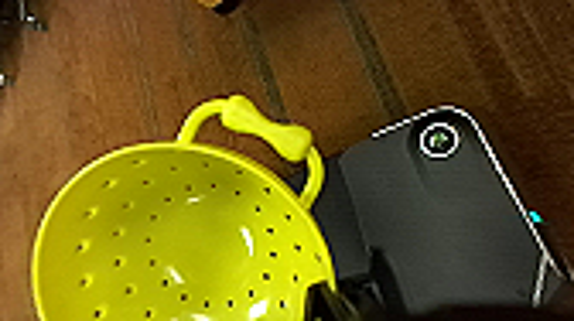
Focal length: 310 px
1. Let me check the distance from point x=538, y=25 to point x=456, y=240. [cm]
The 3D distance between point x=538, y=25 and point x=456, y=240 comes to 50.7 cm.
2. Hey, which is nearer the camera, point x=445, y=15 or point x=216, y=49?
For point x=445, y=15 versus point x=216, y=49, closer to the camera is point x=445, y=15.
3. Tell me how far it is between point x=497, y=25 and point x=343, y=134. [cm]
Measured point to point, point x=497, y=25 and point x=343, y=134 are 41.5 cm apart.
